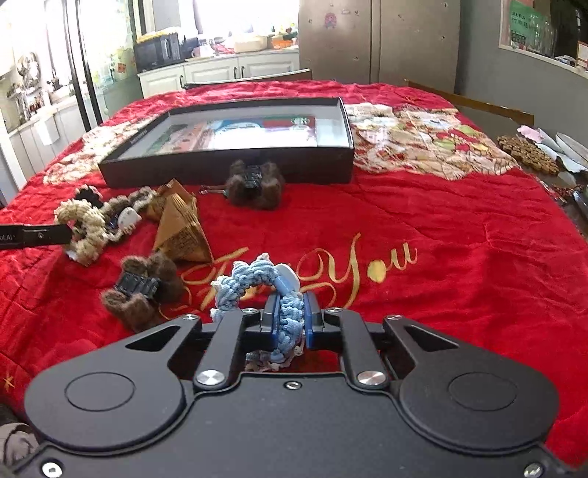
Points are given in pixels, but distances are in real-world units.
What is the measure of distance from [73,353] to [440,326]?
25.1 centimetres

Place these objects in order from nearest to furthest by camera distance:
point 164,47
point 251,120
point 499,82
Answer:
point 251,120 < point 499,82 < point 164,47

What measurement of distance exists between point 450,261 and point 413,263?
0.109 feet

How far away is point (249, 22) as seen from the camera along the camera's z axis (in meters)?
1.764

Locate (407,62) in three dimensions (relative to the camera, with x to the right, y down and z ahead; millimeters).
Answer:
(630, -925, 1195)

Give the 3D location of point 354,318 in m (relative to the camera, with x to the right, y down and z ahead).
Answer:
(0.021, 0.030, 0.089)

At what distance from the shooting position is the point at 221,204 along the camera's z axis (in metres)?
0.261

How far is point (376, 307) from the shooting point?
16.7 centimetres

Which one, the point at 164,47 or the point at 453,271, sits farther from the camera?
the point at 164,47

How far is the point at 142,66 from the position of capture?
1709 millimetres

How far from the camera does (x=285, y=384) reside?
0.055 metres

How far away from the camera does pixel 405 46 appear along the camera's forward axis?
1134 millimetres

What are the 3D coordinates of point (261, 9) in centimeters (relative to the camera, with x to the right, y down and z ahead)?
(-25.8, -181.7, 168.2)

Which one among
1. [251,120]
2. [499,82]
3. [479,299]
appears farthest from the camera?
[499,82]

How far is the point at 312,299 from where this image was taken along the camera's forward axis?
119mm

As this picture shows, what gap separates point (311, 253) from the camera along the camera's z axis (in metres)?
0.205

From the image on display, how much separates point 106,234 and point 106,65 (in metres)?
2.260

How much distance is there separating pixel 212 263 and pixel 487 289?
20.9 centimetres

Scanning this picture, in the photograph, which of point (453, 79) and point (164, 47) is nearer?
point (453, 79)

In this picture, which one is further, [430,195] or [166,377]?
[430,195]

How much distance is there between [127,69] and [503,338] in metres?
2.657

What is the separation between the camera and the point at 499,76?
0.839 m

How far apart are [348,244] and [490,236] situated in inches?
5.51
